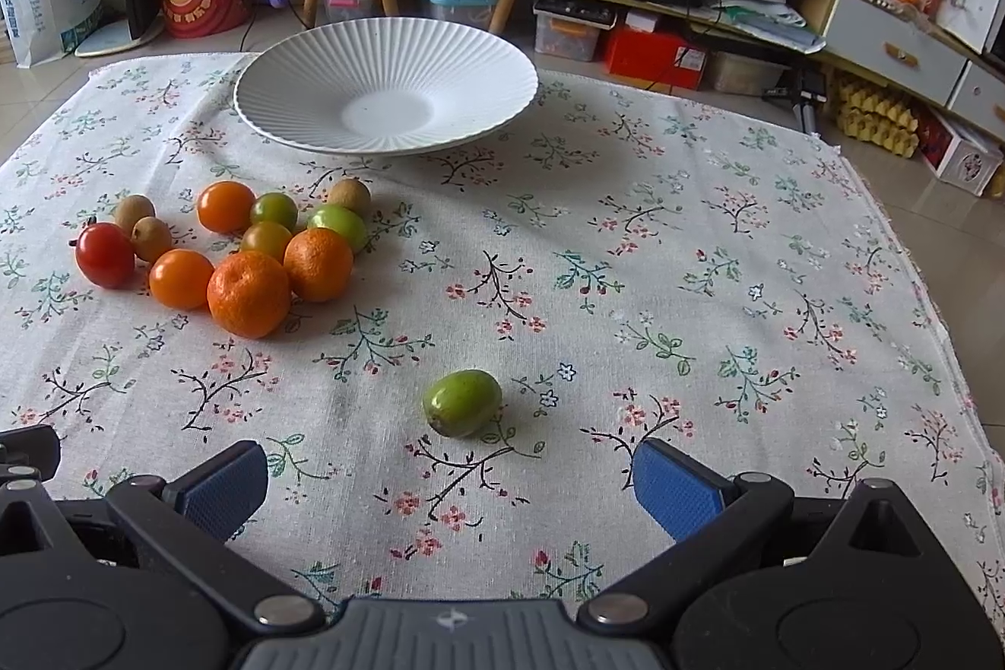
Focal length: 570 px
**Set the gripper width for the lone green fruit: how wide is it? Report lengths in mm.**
33mm

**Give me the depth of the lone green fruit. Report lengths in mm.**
228mm

